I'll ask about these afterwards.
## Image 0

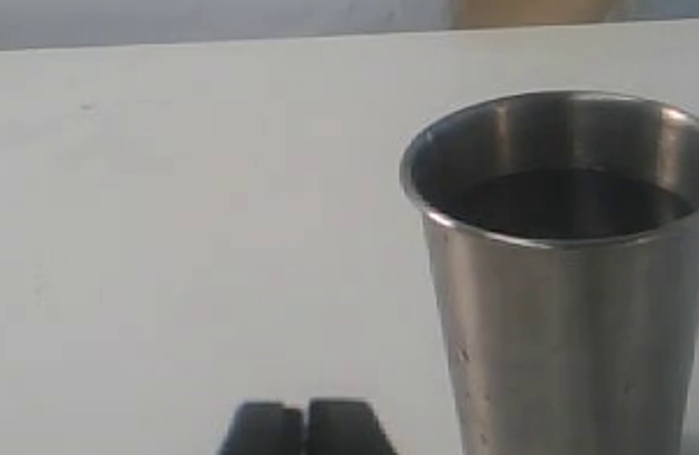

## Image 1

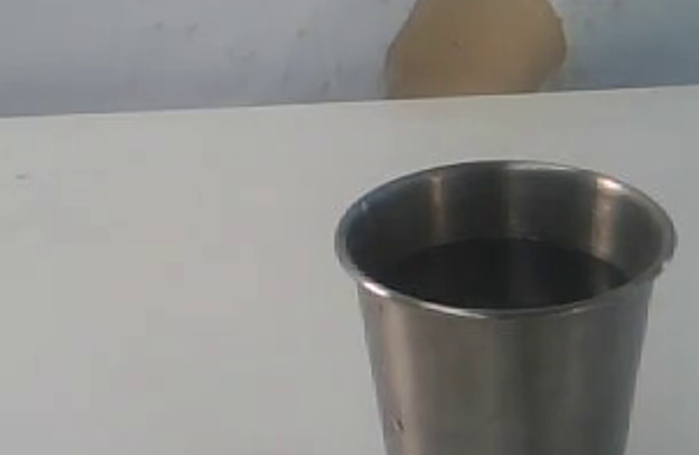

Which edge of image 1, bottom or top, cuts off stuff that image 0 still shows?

bottom

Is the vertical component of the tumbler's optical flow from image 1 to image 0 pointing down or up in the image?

up

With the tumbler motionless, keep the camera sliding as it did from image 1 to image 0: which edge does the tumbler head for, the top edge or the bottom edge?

the top edge

